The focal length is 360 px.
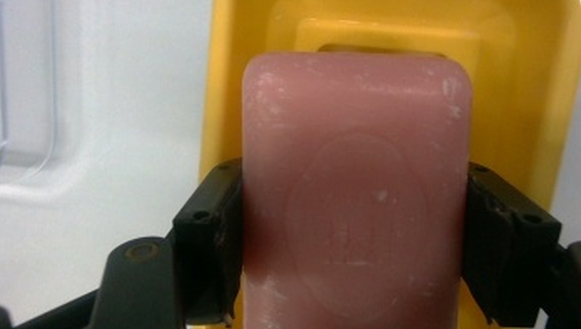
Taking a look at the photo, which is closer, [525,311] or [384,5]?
[525,311]

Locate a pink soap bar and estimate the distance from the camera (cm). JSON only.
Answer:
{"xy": [354, 221], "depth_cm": 7.1}

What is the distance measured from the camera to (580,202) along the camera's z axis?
114 mm

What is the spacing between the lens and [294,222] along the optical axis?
0.240ft

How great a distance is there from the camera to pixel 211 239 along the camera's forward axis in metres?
0.066

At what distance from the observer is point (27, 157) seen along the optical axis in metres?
0.164

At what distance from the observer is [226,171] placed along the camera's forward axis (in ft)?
0.274

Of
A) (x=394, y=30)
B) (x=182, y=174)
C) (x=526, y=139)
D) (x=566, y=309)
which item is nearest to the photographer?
(x=566, y=309)

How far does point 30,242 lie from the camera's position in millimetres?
170

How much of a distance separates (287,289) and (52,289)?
14.7 cm

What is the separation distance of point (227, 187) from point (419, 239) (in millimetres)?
40

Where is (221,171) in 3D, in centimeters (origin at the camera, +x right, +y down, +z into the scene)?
(-1.6, 0.2, 8.4)

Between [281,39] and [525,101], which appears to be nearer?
[525,101]

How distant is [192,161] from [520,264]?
0.384ft

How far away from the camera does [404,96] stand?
0.068 m

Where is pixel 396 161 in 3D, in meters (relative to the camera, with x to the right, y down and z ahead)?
(0.020, -0.001, 0.068)

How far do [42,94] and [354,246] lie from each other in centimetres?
15.3

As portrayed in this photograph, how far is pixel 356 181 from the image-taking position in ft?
0.228
